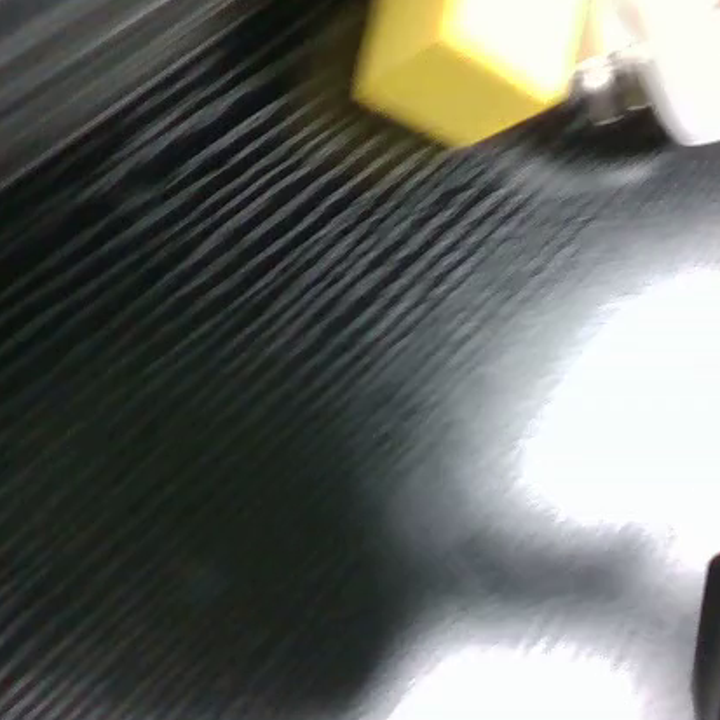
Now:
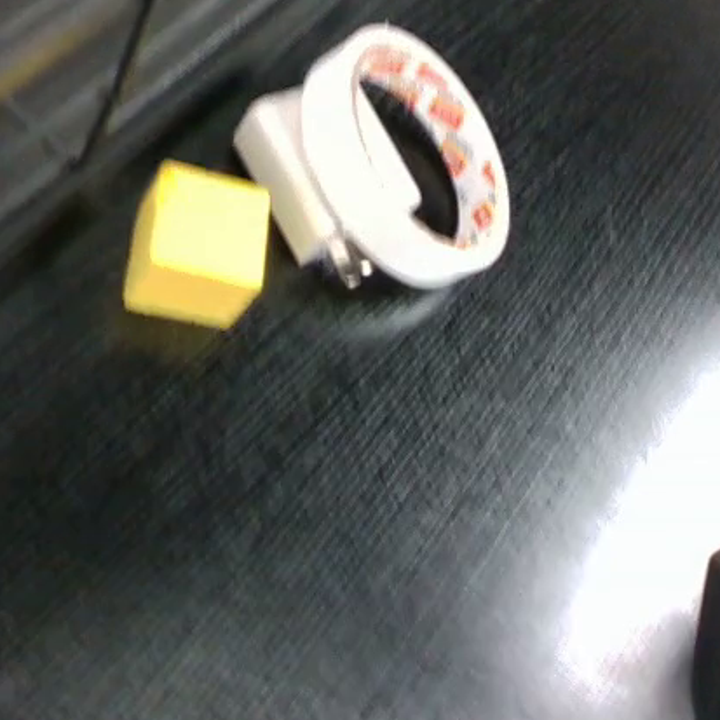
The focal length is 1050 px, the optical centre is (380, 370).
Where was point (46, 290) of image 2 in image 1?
[266, 56]
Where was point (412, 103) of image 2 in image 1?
out of view
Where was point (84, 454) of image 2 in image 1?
[298, 275]
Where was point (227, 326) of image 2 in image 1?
[460, 147]
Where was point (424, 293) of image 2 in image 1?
[660, 151]
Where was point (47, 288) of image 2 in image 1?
[269, 54]
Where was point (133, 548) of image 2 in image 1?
[343, 401]
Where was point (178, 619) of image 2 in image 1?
[384, 495]
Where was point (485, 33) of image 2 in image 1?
out of view
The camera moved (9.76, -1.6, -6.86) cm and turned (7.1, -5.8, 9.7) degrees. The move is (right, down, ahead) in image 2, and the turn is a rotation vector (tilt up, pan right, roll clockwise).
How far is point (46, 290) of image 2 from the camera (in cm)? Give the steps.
Match in image 1: (266, 56)
Lens distortion: small
With the camera's turn undone = (266, 56) rotated by (-7.1, 5.8, -9.7) degrees = (335, 209)
Disparity in x = 335 - 46 = 289 px
Pixels from centre = 335 - 380 = -45 px
Depth = (focal length × move right - pixels from centre × move ahead) / disparity = (1050 × 9.76 - (-45) × (-6.86)) / 289 = (10248 - 308.7) / 289 = 9939.3 / 289 = 34.4 cm
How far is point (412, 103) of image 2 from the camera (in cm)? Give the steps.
Match in image 1: out of view, so can't triangulate
Depth ≈ 42.2 cm
